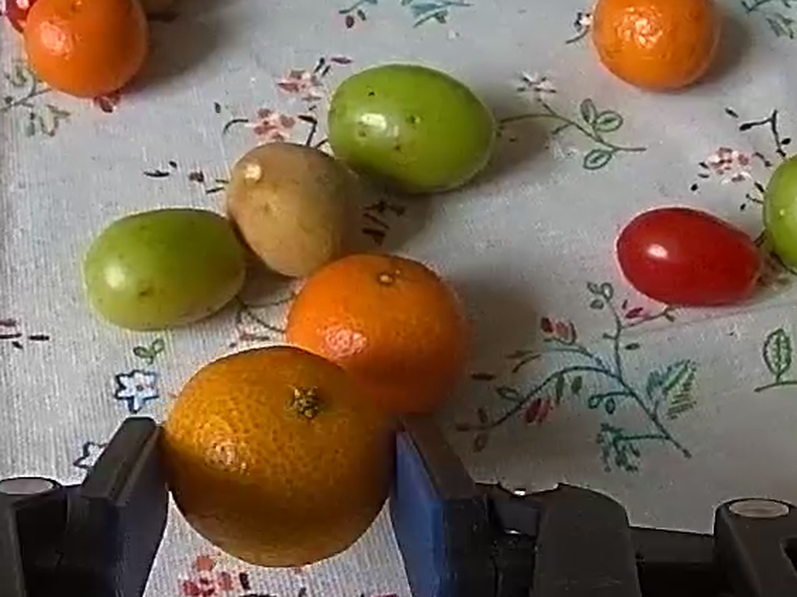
If the brown fruit at x=292, y=205 is the reference, is the orange at x=281, y=456 closer to the camera or farther away?
=> Closer
In the robot's view, is the orange at x=281, y=456 narrower than 1 centimetre? Write 1 for yes and 0 for no.
=> 0
Up or down in the image: which way must the brown fruit at x=292, y=205 move to reach the orange at x=281, y=456?
=> Down
